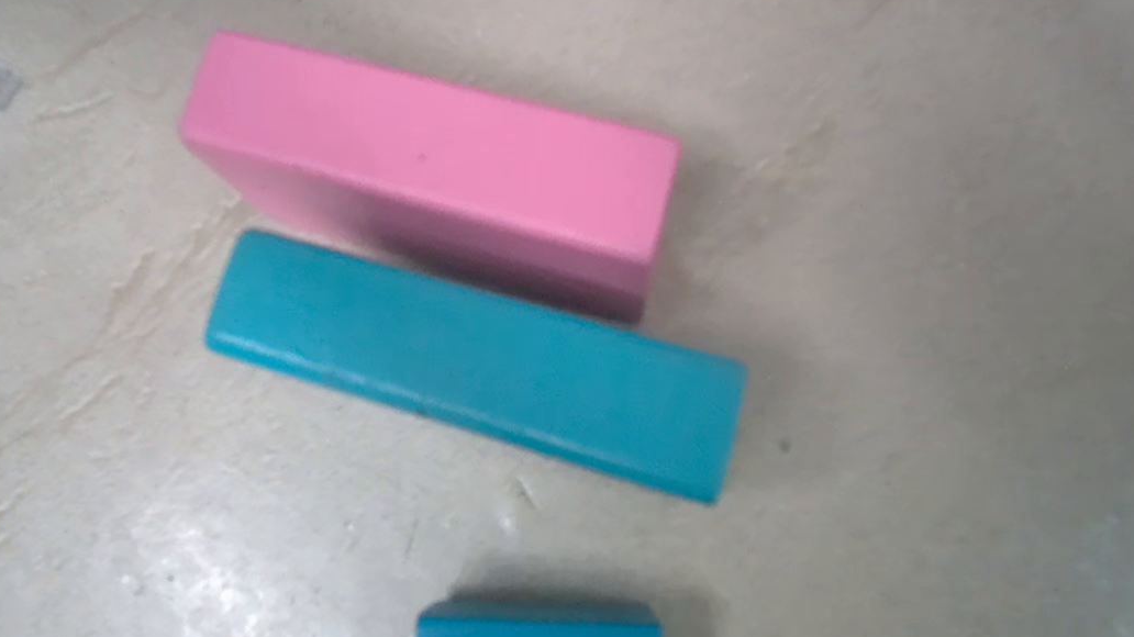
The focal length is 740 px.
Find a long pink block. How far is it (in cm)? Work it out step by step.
Location: (518, 194)
Edge pixels: (182, 117), (660, 231)
Apparent size = sqrt((660 - 182)**2 + (231 - 117)**2) = 491 px
Physical size ~ 6.0 cm
Depth = focal length * physical size / apparent size = 740 * 6.0 / 491 = 9.0 cm
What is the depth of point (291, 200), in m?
0.101
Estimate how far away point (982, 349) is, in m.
0.104
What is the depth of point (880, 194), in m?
0.109
